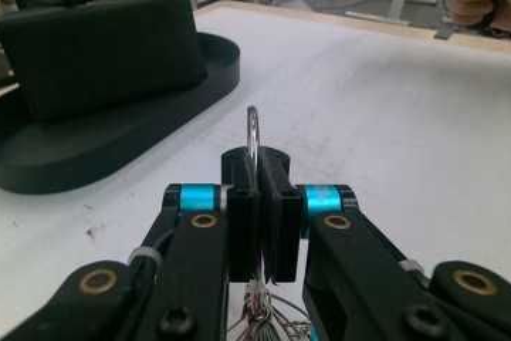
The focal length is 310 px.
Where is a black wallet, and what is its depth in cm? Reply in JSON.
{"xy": [97, 56], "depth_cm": 30.9}
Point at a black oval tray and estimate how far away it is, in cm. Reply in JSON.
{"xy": [87, 154], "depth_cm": 22.9}
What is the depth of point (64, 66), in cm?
29.9
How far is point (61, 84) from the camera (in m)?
0.30
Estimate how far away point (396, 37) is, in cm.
45.3
